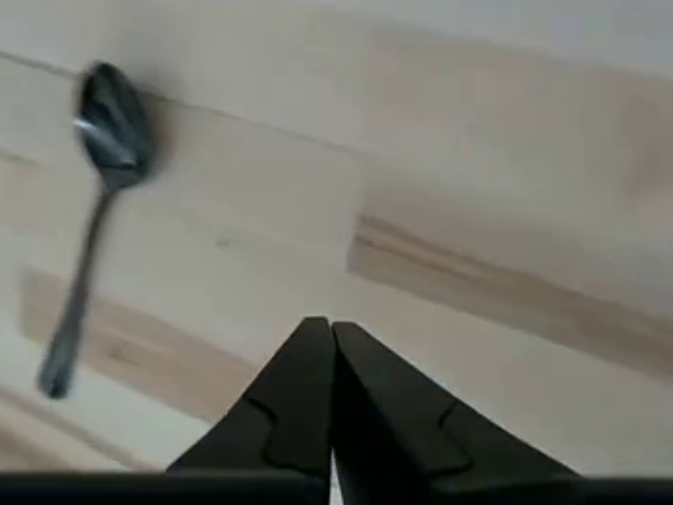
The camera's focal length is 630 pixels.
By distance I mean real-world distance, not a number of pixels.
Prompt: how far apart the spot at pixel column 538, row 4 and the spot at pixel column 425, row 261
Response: 8.9 cm

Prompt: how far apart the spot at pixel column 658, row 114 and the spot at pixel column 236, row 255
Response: 15.1 cm

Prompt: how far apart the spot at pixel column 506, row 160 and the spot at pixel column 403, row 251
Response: 4.6 cm

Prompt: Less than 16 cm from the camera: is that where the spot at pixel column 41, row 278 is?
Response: No

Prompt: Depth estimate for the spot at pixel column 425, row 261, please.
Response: 22.4 cm

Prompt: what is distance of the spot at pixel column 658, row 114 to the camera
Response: 19.1 cm

